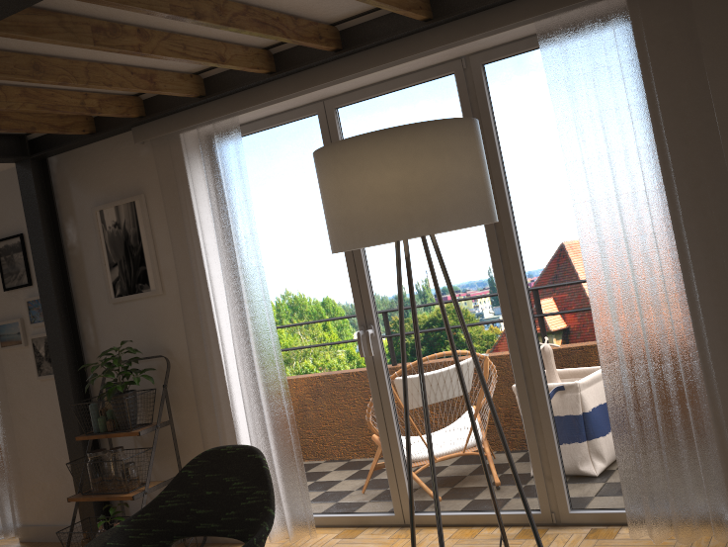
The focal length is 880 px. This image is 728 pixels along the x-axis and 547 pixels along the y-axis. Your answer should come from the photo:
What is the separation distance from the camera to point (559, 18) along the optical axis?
11.9ft

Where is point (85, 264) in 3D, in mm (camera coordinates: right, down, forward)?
(-1669, -54, 5212)

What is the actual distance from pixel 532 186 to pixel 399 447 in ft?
4.96

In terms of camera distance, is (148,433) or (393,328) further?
(148,433)

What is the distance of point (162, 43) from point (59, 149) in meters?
1.75

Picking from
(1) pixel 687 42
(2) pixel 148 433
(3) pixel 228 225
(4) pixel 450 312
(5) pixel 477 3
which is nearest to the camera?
(1) pixel 687 42

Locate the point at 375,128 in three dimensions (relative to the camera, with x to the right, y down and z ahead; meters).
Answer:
(0.06, -0.74, 4.42)

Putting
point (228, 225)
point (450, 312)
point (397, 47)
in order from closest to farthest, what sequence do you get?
point (397, 47)
point (450, 312)
point (228, 225)

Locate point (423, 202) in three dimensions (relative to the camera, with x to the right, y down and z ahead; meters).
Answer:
(0.15, -0.18, 2.16)

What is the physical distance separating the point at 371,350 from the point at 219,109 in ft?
4.82

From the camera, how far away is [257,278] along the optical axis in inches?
180

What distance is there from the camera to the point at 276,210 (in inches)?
188

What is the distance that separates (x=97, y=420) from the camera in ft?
15.9

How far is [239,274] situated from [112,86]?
1.19 metres

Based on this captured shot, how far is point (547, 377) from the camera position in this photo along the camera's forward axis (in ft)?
13.5

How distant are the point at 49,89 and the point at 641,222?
2.79 meters

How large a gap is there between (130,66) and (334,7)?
1.04 metres

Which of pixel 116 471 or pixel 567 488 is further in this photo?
pixel 116 471

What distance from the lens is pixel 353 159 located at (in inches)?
86.2

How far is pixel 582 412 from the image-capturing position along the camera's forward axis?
13.3ft

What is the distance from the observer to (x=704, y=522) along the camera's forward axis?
361cm

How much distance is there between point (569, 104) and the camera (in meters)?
3.68

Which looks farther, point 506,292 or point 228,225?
point 228,225
